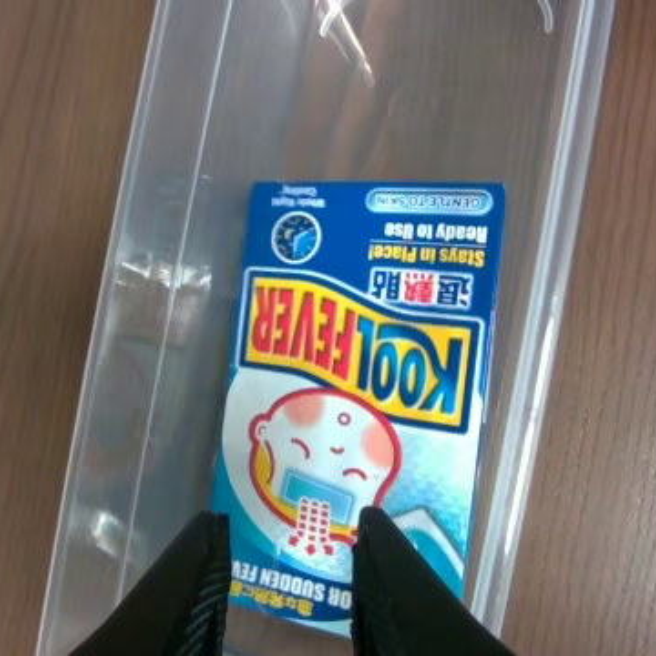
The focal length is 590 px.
Q1. Figure out whether the container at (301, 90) lies left or right of the hand.
A1. right

Q2. How far should I advance the hand so its fingertips are level with the container in centimeters?
A2. 22.4 centimetres

Q3. Vertically, in the gripper's view, how far is the container from the jaws' center line in centimeters?
A3. 5.1 centimetres up

